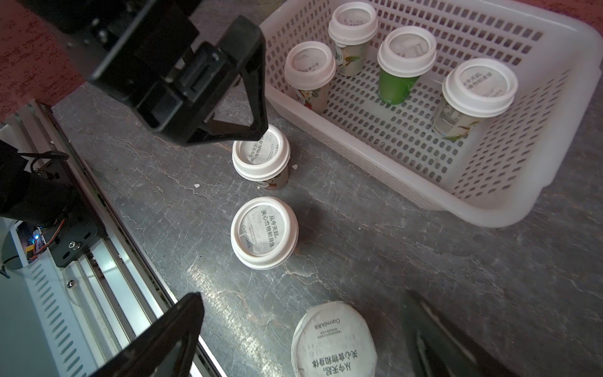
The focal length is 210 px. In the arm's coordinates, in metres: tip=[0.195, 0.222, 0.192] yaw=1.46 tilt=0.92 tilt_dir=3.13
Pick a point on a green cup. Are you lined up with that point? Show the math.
Green cup: pixel (394, 87)
Where the gripper would land, going straight down: (318, 297)
Error right in the picture ≈ 0.121 m
Error up in the picture ≈ 0.255 m
Picture right, in the arm's axes = (cos(yaw), sin(yaw)) = (cos(1.46), sin(1.46)) = (0.111, 0.994)
Picture up, in the arm's axes = (-sin(yaw), cos(yaw)) = (-0.994, 0.111)
Move = error right * picture right + error up * picture up = 0.121 * (0.111, 0.994) + 0.255 * (-0.994, 0.111) = (-0.240, 0.149) m
New position = tip + move = (0.195, 0.222) + (-0.240, 0.149) = (-0.045, 0.371) m
Length of the move = sqrt((-0.240)^2 + 0.149^2) = 0.282 m
Lined up (within 0.02 m)? 0.282 >= 0.02, so no
